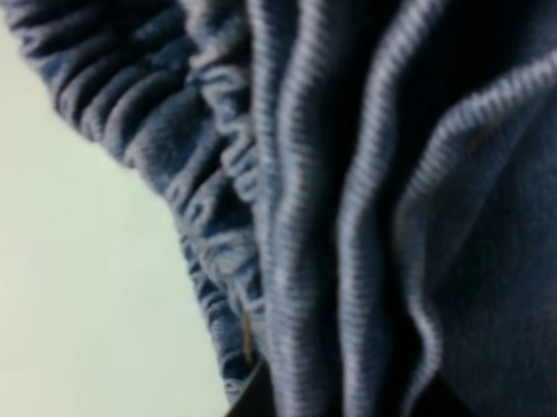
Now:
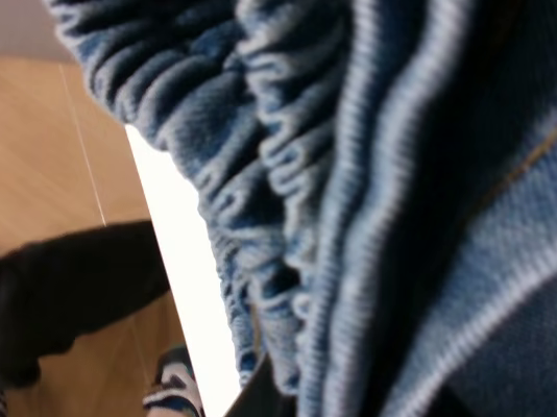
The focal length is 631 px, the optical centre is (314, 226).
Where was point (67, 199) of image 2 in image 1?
out of view
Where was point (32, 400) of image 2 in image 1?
out of view
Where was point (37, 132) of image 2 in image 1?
out of view
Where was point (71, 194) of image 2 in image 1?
out of view
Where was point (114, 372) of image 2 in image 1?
out of view
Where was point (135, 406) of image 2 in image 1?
out of view
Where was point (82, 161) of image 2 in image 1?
out of view
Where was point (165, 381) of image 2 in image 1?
out of view
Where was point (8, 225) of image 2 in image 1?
out of view
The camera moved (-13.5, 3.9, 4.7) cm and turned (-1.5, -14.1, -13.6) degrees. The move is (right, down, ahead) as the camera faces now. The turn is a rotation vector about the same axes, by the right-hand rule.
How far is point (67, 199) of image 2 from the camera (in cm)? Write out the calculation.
In image 1: out of view, so can't triangulate
Depth ≈ 107.0 cm
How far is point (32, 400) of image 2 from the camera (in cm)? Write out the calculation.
In image 1: out of view, so can't triangulate
Depth ≈ 107.3 cm
